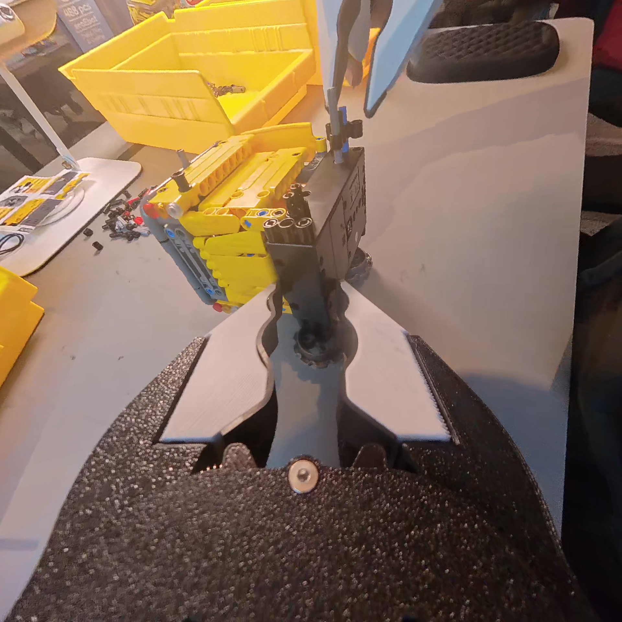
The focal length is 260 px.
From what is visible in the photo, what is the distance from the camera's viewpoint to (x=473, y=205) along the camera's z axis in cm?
24.7

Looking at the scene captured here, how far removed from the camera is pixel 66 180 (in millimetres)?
389

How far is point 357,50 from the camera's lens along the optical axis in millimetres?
172

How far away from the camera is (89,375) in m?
0.227

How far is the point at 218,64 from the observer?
45.3cm

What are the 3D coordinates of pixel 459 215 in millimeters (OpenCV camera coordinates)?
(139, -90, 244)

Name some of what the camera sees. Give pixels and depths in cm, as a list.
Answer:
- grey table (454, 201): 25.4 cm
- grey axle (334, 117): 15.2 cm
- booklet (33, 198): 38.7 cm
- black toothed wheel (316, 350): 16.1 cm

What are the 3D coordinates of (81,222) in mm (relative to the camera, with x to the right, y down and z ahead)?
(-304, -118, 345)

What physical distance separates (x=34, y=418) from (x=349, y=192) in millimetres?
303

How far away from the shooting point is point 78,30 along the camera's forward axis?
1.387 feet

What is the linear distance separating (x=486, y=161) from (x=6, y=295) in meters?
0.478

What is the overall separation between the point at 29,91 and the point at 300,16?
6.613 feet

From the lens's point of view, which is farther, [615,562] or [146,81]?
[146,81]

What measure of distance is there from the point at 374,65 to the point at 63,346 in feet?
1.093

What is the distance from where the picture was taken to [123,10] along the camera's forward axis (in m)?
0.438

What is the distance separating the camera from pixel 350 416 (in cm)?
7.1

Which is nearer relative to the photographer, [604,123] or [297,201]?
[297,201]

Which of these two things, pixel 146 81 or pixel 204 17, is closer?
pixel 146 81
